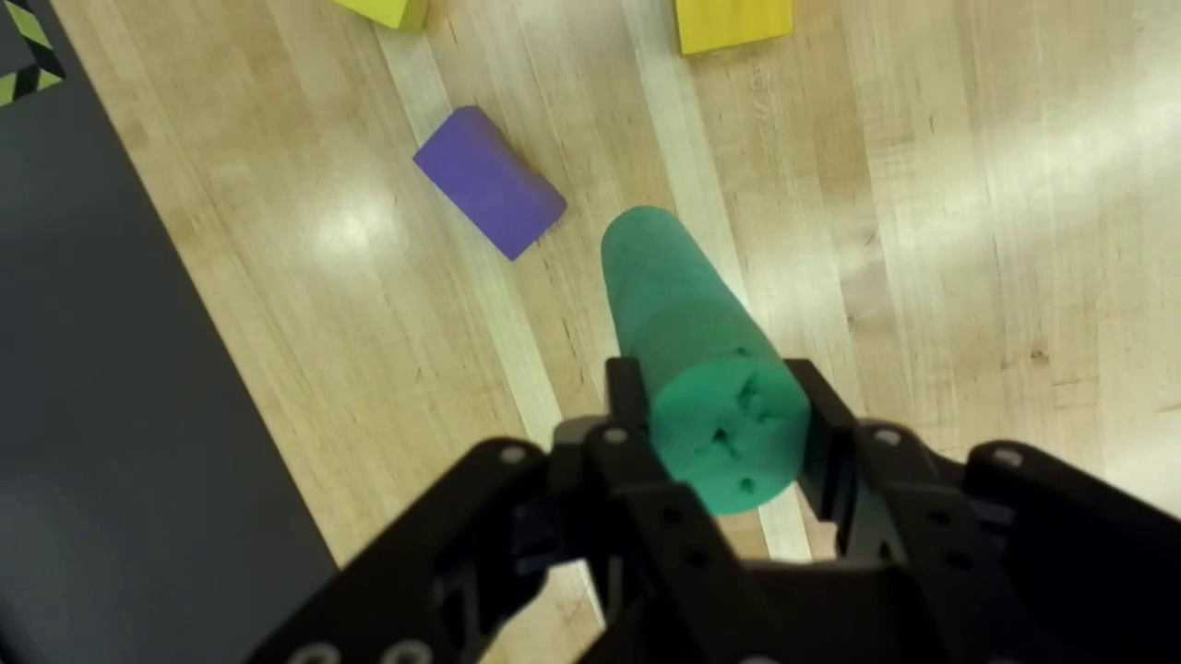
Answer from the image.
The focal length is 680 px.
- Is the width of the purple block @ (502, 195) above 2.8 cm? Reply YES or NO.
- YES.
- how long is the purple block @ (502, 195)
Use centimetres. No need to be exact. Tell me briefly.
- 8 cm.
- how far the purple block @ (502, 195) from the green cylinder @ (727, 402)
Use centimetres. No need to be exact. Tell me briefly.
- Approximately 24 cm.
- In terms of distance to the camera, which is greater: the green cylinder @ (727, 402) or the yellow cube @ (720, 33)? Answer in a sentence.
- I think the yellow cube.
